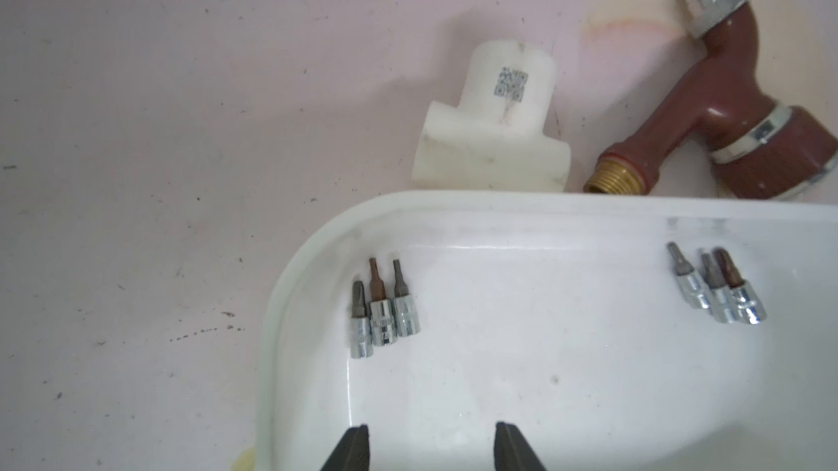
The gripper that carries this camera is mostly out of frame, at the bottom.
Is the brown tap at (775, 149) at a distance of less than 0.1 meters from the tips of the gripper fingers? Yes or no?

no

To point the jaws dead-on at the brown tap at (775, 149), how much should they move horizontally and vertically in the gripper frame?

right 0.147 meters; up 0.061 meters

